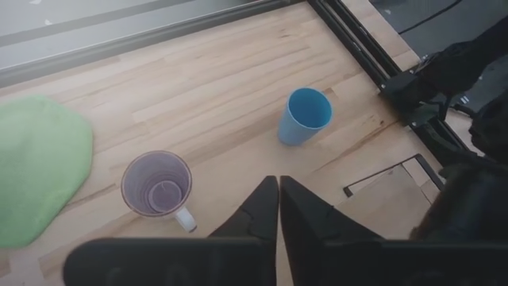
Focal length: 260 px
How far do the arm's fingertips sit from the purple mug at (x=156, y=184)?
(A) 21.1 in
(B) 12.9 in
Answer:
(B) 12.9 in
